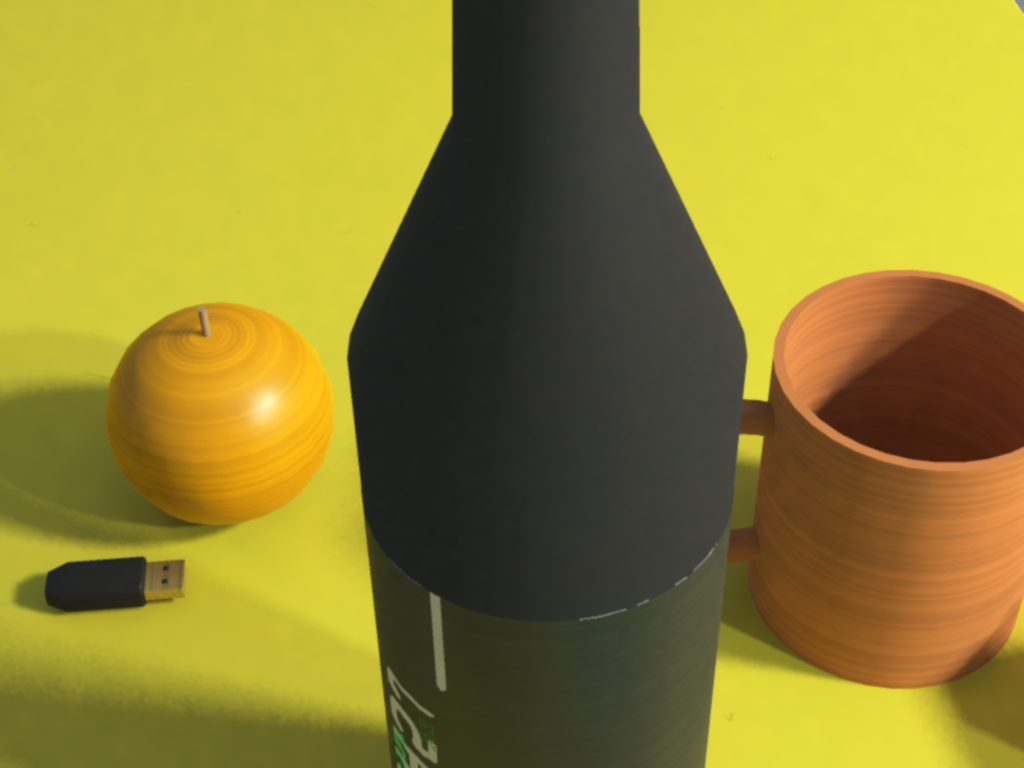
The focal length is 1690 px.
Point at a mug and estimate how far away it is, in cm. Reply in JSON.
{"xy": [877, 522], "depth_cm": 44.7}
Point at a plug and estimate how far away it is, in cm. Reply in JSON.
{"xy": [114, 583], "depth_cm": 51.1}
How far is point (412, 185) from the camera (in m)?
0.677
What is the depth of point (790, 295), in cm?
62.2
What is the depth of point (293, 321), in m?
0.616
